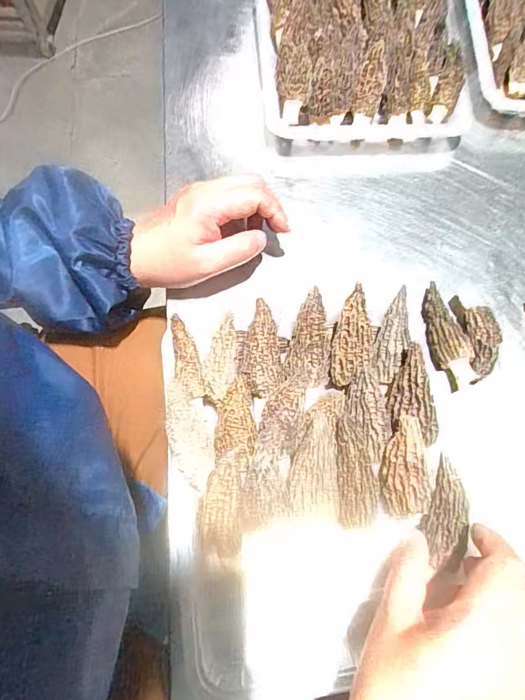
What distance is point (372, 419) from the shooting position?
31.0 cm

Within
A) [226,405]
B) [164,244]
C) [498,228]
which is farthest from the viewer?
[498,228]

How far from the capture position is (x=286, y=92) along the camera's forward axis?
1.379ft

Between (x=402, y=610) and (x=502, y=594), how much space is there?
5.4cm

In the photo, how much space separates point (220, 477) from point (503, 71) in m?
0.51

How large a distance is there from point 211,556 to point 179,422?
0.307 ft

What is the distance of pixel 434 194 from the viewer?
0.45 meters

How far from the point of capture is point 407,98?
449 millimetres

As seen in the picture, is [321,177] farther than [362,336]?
Yes

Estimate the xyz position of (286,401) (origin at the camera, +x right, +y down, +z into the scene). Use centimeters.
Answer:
(1.7, 3.6, 30.4)

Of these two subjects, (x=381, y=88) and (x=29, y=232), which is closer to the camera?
(x=29, y=232)

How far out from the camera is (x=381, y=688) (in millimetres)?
222

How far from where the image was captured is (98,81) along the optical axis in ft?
4.95

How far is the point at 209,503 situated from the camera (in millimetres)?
288

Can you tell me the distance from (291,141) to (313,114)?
0.109 feet

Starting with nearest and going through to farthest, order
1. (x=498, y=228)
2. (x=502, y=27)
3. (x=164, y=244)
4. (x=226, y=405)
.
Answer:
(x=226, y=405) < (x=164, y=244) < (x=498, y=228) < (x=502, y=27)

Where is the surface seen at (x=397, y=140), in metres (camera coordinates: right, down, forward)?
(0.140, -0.218, 0.458)

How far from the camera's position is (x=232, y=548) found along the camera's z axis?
11.34 inches

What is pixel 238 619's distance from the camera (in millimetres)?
292

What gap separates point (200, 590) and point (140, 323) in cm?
23.8

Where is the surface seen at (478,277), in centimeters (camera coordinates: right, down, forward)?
(20.2, -6.7, 41.1)

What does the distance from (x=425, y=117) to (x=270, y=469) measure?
0.39 metres

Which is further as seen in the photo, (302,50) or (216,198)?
(302,50)
